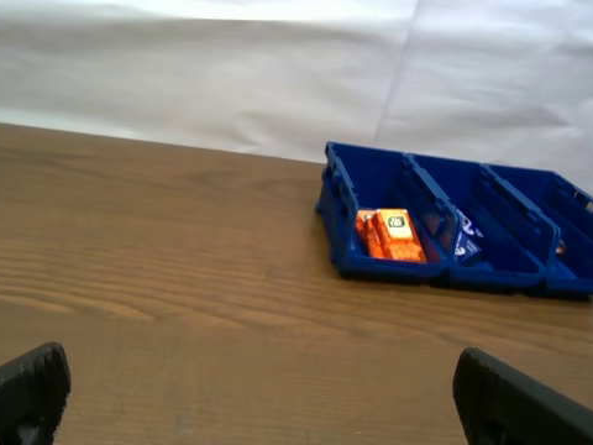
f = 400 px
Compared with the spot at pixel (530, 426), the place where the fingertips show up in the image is higher.
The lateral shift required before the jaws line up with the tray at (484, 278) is 20.8 cm right.
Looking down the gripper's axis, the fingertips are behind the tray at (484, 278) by 26.4 cm.
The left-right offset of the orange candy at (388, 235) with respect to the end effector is 11.5 cm right.
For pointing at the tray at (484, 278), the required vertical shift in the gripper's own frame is down.
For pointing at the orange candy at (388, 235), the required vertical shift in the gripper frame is down.
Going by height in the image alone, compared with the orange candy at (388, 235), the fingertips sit lower.
